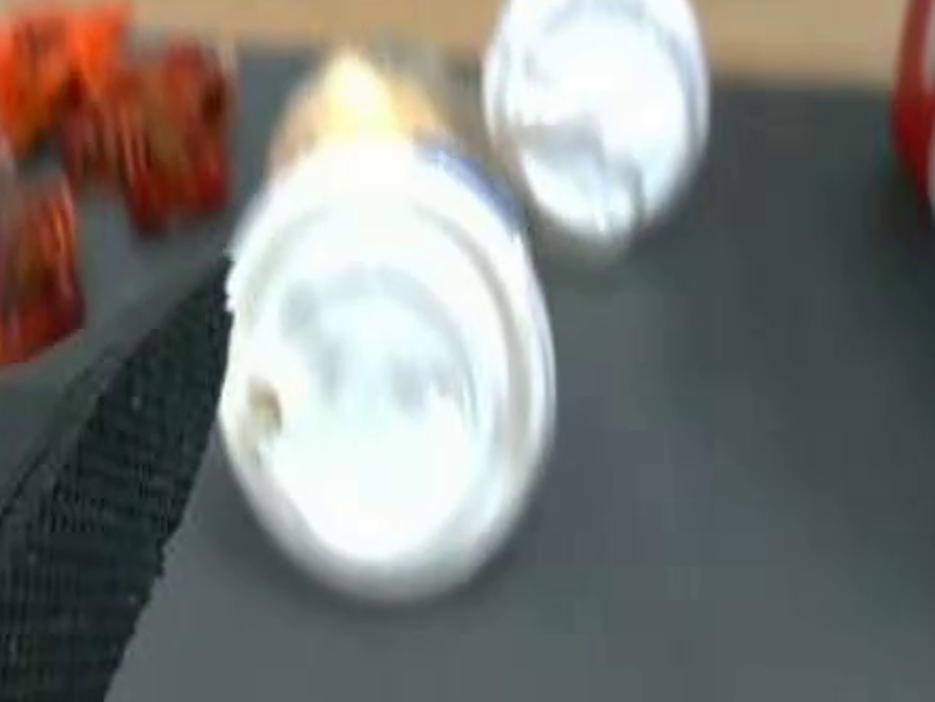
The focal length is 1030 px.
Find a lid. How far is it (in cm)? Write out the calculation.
Pixel: (594, 60)
Edges: (484, 93), (707, 93)
Span in the image = 707 - 484 = 223 px
Actual span ≈ 8.6 cm
Distance = focal length * actual span / span in the image = 1030 * 8.6 / 223 = 39.7 cm
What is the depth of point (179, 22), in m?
0.616
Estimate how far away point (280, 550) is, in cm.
28.9
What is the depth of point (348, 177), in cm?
25.7
